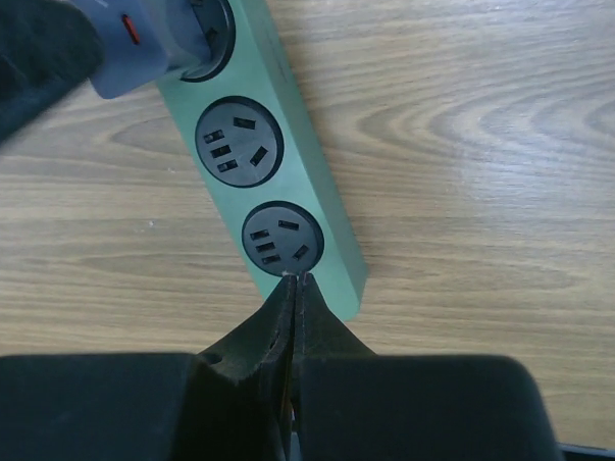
**Question:** Depth to point (506, 388), please. (in meters)
**Answer:** around 0.032 m

**Question:** Depth to point (225, 216), please. (in meters)
**Answer:** around 0.180 m

**Question:** Depth to point (336, 115), please. (in meters)
**Answer:** around 0.180 m

**Question:** Depth to point (246, 136), please. (in meters)
**Answer:** around 0.159 m

**Question:** Depth to point (307, 75), please. (in meters)
**Answer:** around 0.176 m

**Question:** Depth to point (444, 295), please. (in meters)
**Answer:** around 0.207 m

**Question:** What's the distance to point (564, 68) from the camera position in meters?
**Answer:** around 0.155 m

**Question:** What is the Euclidean distance between point (506, 388) and point (336, 115) in meters?
**Answer:** around 0.162 m

